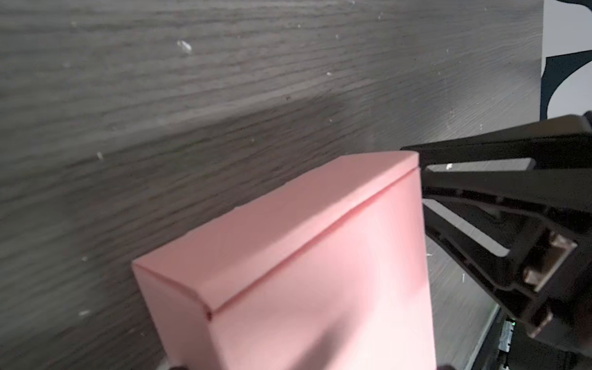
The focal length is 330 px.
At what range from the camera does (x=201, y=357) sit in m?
0.081

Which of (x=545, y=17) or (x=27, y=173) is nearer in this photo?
(x=27, y=173)

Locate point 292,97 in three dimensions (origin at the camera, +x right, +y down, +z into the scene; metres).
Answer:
(-0.001, -0.033, 0.137)

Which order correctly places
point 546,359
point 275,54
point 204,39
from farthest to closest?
point 546,359
point 275,54
point 204,39

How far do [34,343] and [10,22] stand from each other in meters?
0.070

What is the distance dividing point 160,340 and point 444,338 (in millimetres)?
264

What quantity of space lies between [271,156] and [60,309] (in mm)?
79

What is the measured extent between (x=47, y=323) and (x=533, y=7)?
0.564 meters

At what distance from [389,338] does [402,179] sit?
57mm

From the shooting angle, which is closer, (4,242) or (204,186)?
(4,242)

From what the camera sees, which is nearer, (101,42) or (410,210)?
(101,42)

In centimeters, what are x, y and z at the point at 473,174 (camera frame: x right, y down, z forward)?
(7.4, -0.4, 13.3)

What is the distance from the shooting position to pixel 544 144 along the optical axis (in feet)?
0.451

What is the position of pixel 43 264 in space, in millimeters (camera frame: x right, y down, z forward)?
(-62, 19, 82)

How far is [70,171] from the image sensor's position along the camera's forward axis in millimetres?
85

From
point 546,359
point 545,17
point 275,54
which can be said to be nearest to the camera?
point 275,54

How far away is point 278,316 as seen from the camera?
8.4 cm

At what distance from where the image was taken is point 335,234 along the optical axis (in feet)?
0.322

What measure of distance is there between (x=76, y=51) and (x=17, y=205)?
0.124ft

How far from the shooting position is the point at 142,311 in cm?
9.9

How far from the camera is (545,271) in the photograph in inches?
4.90

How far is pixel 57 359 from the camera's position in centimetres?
8.5

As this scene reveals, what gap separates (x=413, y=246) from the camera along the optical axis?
0.433 feet
